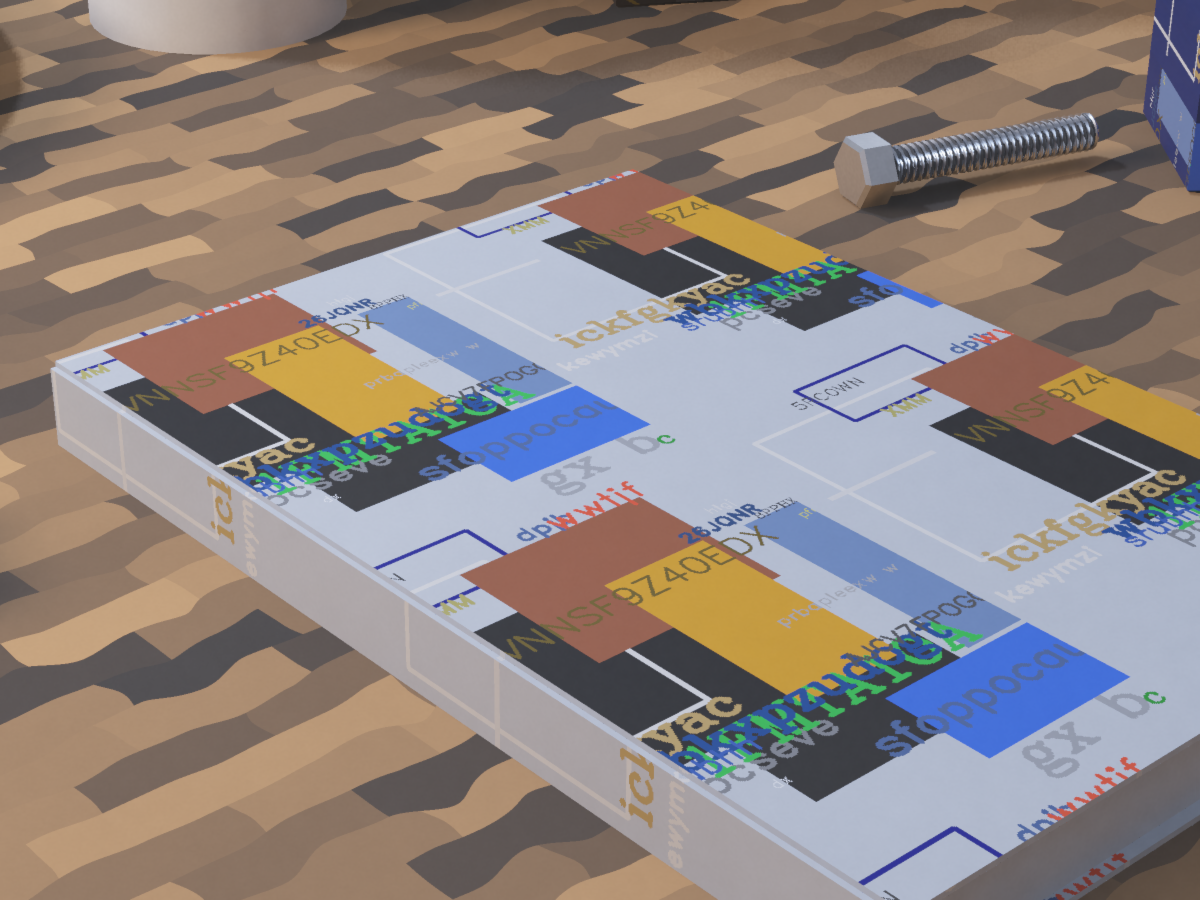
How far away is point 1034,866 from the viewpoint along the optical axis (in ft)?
0.996

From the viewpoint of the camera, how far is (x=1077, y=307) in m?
0.459

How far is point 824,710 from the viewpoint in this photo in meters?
0.319

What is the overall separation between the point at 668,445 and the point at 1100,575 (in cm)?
6.9

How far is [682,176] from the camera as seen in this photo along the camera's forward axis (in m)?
0.511

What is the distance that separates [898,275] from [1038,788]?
18.1 centimetres

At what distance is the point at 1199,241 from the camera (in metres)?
0.485

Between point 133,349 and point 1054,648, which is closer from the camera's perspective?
point 1054,648

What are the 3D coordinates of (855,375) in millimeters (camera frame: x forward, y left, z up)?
(401, -40, 12)

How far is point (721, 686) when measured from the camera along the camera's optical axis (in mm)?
324

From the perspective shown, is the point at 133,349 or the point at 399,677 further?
the point at 133,349

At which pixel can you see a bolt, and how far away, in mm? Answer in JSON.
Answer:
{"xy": [891, 167], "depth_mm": 494}

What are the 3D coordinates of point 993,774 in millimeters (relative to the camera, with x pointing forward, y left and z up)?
(307, -48, -39)

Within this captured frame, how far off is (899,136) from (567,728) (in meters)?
0.242

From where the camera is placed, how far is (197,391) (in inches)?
15.52

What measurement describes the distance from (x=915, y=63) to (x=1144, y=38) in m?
0.058

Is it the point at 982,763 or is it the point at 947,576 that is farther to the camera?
the point at 947,576

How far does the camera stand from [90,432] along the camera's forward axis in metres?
0.399
